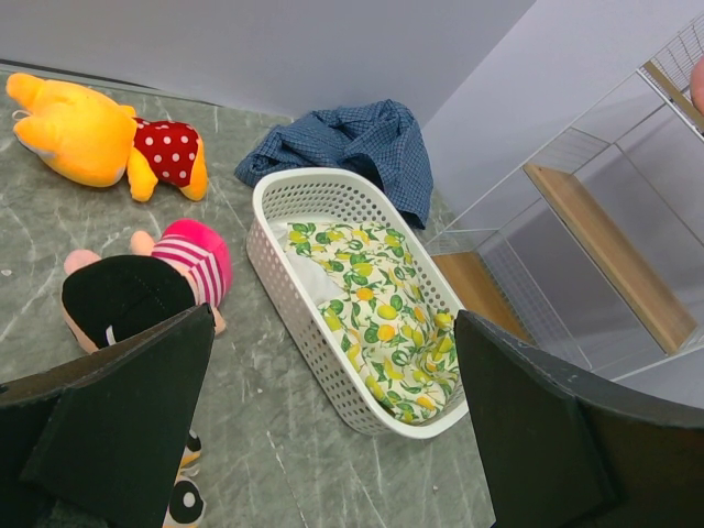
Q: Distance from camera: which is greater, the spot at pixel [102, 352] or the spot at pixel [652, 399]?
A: The spot at pixel [102, 352].
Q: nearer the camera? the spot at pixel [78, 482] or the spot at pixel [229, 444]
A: The spot at pixel [78, 482].
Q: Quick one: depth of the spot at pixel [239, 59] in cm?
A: 65 centimeters.
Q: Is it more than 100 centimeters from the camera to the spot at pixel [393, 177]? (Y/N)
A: N.
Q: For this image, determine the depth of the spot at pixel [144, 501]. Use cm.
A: 10 centimeters.
